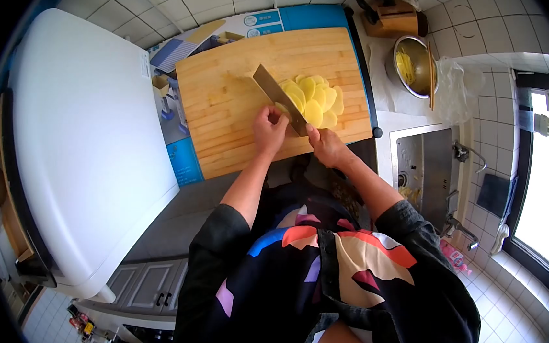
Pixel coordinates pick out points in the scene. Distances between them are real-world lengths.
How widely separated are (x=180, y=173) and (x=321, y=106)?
0.395 m

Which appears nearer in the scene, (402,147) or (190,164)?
(190,164)

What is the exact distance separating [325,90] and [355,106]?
0.096 metres

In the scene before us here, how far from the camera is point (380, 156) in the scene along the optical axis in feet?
1.840

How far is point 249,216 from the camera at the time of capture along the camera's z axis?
362 millimetres

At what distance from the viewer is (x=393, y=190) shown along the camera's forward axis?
330 millimetres

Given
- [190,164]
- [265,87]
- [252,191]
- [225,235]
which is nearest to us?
[225,235]

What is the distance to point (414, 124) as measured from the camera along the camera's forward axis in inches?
21.46

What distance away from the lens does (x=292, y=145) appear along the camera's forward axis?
1.545 feet

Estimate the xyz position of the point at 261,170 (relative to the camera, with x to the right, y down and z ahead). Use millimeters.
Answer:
(-26, -3, 390)

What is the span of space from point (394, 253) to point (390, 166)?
0.415m

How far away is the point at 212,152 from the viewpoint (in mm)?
468

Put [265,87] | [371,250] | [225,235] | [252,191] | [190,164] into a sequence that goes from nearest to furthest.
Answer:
[371,250]
[225,235]
[252,191]
[265,87]
[190,164]

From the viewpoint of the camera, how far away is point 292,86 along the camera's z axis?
433 mm

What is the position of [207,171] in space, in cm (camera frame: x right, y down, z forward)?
(-16.8, -0.1, 48.0)

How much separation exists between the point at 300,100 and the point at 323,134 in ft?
0.343

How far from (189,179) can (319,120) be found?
0.364 meters

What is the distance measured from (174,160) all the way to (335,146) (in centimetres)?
39.9

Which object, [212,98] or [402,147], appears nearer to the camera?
[212,98]

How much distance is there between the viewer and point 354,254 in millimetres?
240

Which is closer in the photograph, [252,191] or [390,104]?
[252,191]

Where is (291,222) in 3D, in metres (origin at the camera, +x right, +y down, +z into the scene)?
(0.034, 0.105, 0.401)

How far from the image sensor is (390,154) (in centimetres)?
56.8
